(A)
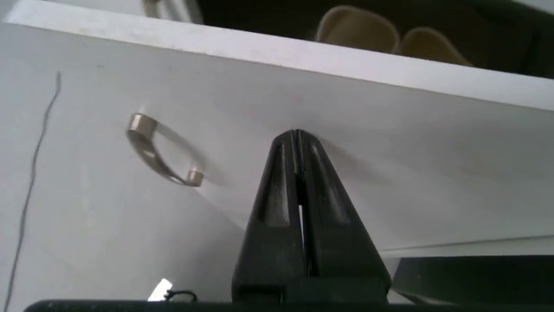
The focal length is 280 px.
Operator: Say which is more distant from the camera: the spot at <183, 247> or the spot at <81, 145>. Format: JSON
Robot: {"estimate": "spot at <81, 145>"}
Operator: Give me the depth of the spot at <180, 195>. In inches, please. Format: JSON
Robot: {"estimate_in": 37.0}
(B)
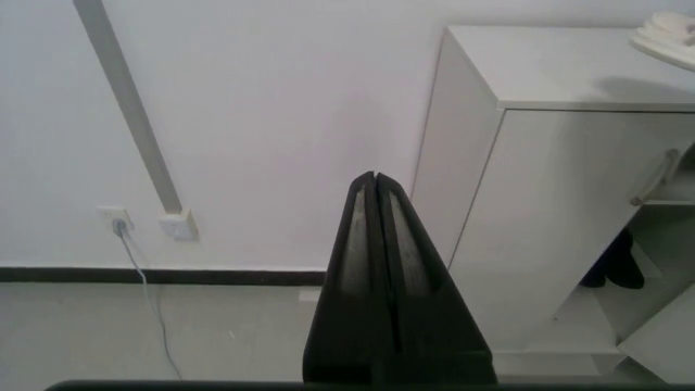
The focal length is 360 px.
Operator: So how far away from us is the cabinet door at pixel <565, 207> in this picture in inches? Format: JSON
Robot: {"estimate_in": 20.1}
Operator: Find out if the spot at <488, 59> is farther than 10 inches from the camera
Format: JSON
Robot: {"estimate": true}
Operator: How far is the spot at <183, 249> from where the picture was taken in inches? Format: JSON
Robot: {"estimate_in": 40.4}
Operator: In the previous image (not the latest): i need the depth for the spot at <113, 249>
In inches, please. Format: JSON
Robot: {"estimate_in": 35.3}
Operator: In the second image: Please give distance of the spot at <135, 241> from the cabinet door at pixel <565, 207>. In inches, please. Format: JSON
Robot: {"estimate_in": 41.1}
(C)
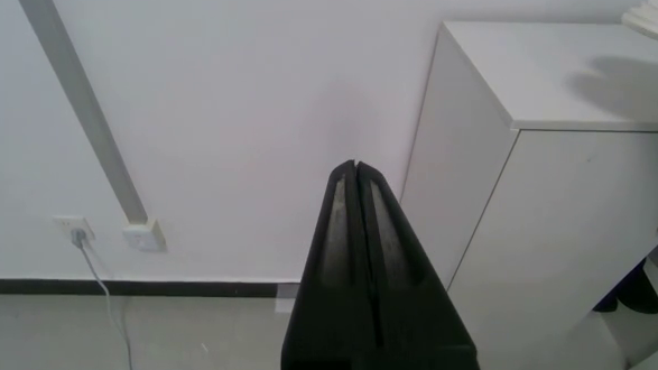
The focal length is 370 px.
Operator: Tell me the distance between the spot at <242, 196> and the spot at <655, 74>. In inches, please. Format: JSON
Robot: {"estimate_in": 27.8}
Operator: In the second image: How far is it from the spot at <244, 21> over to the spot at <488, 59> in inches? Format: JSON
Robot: {"estimate_in": 16.2}
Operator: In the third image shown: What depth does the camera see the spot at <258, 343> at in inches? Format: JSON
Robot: {"estimate_in": 39.1}
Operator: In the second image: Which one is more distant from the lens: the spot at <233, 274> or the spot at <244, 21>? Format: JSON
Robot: {"estimate": "spot at <233, 274>"}
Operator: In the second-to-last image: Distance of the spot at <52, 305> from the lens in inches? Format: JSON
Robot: {"estimate_in": 42.4}
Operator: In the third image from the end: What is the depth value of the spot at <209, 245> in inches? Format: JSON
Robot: {"estimate_in": 34.8}
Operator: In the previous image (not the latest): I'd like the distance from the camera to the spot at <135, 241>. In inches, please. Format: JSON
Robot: {"estimate_in": 39.5}
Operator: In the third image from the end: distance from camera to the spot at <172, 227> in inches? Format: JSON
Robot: {"estimate_in": 35.7}
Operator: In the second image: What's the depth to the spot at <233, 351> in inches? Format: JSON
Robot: {"estimate_in": 39.5}
